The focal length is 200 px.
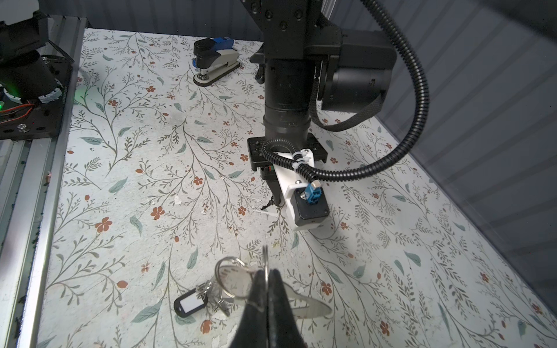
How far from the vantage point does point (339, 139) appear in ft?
1.585

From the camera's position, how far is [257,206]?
0.328m

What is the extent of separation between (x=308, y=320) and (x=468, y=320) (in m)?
0.266

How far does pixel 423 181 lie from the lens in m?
0.467

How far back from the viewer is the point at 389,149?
0.509 meters

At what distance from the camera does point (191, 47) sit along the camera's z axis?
1.841 feet

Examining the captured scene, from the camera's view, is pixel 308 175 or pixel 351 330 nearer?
pixel 308 175

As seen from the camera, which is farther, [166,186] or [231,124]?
[231,124]

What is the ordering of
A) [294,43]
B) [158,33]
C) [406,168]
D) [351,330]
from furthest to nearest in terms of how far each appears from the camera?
[158,33]
[406,168]
[351,330]
[294,43]

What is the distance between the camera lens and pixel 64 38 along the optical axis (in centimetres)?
45.3

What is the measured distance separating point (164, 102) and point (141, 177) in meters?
0.177

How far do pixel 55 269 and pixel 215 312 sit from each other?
188 millimetres

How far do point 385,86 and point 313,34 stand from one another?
0.274ft

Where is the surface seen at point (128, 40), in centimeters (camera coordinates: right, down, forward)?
(-36.4, -31.4, 50.8)

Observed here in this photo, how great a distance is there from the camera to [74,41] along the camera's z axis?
0.454m

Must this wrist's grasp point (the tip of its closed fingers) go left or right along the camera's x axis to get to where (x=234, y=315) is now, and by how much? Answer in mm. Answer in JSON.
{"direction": "left", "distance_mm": 40}

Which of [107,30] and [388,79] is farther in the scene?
[107,30]

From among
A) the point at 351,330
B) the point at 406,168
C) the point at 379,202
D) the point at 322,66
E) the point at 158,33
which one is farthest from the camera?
the point at 158,33

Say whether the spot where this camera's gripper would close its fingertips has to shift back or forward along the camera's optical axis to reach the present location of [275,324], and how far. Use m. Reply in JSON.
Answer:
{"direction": "back", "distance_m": 0.032}

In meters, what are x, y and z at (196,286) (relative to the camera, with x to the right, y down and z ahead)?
(-0.091, 0.138, 0.246)

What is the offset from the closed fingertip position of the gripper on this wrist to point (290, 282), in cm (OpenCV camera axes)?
(3.3, 9.8, 18.0)

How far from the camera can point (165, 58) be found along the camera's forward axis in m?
0.500

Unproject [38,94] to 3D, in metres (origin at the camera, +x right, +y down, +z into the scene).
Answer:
(-0.383, -0.117, 0.325)

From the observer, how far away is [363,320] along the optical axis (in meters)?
0.269

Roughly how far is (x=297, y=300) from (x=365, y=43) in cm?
29.0

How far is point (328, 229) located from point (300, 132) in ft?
0.597

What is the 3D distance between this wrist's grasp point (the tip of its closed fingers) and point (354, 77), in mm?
186
